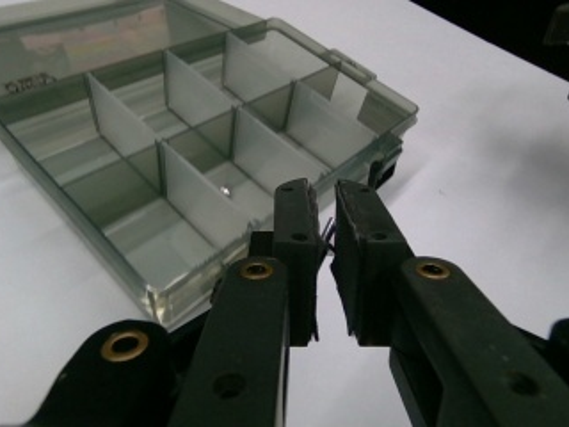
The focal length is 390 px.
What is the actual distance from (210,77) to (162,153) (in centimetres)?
11.5

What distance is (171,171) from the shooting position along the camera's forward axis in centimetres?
18.9

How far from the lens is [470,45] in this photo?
1.401 feet

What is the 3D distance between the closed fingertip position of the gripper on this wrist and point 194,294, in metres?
0.071

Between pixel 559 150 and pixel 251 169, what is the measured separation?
0.895ft

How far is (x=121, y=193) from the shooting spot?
0.186 m

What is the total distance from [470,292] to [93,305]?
0.159 metres

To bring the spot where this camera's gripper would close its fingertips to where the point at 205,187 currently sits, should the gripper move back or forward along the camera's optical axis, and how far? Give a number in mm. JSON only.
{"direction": "forward", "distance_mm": 62}

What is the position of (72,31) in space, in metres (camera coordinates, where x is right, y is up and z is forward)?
(-0.159, 0.137, 0.293)

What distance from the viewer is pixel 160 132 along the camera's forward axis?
24.5 centimetres

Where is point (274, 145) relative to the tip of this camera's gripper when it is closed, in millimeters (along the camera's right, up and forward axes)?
(-19, 38, 92)

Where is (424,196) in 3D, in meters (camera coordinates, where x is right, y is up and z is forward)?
(0.093, 0.011, 0.253)

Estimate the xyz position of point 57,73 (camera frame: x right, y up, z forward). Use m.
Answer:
(-0.151, 0.093, 0.260)

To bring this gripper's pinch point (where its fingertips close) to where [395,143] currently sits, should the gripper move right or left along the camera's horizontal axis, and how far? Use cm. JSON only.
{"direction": "right", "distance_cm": 5.2}

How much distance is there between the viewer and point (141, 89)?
0.806ft

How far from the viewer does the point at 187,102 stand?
0.240 metres

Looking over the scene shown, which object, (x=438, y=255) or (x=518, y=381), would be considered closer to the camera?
(x=518, y=381)

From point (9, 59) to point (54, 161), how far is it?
10.1 cm

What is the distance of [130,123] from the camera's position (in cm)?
19.6

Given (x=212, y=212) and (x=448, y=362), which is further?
(x=212, y=212)

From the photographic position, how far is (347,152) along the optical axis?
0.233m

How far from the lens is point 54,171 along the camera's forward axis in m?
0.210

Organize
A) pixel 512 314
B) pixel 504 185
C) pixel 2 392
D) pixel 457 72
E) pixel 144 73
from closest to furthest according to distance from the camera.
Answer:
pixel 2 392
pixel 512 314
pixel 144 73
pixel 504 185
pixel 457 72

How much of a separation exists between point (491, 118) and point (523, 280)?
6.70 inches

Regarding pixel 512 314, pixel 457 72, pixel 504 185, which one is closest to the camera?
pixel 512 314

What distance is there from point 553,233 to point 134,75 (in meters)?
0.287

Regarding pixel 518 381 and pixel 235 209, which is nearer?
pixel 518 381
